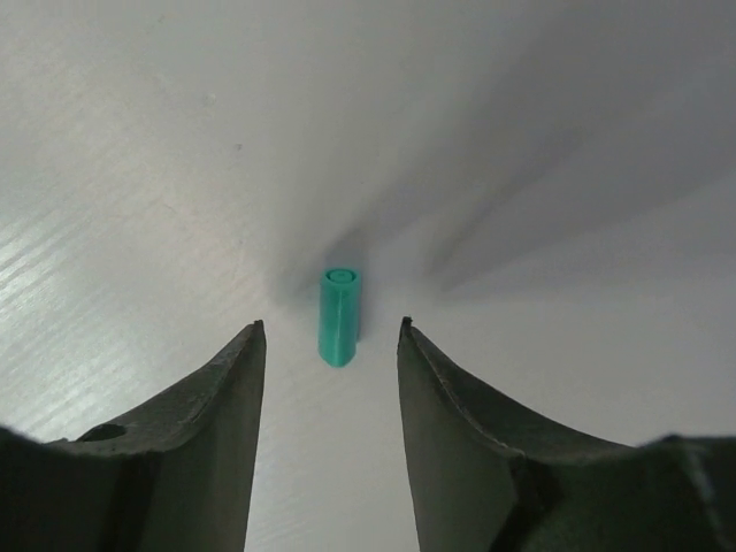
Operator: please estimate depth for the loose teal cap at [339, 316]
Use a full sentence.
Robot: The depth of the loose teal cap at [339, 316] is 15.6 cm.
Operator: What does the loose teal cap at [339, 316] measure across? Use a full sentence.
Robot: The real-world width of the loose teal cap at [339, 316] is close to 1.3 cm.
